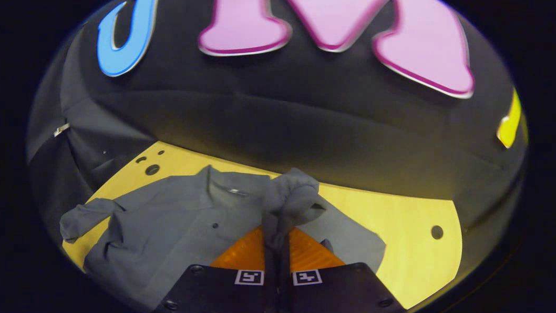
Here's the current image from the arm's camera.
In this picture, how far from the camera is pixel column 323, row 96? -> 194 millimetres
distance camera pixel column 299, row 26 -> 123 millimetres
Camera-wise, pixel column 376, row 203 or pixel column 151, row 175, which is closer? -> pixel column 376, row 203
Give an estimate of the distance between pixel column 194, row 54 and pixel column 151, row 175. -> 447 millimetres
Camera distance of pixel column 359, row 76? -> 156 millimetres
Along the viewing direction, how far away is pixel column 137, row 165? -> 452 millimetres
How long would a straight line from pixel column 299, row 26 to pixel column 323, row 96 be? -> 103 millimetres
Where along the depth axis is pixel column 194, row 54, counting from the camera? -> 175 millimetres
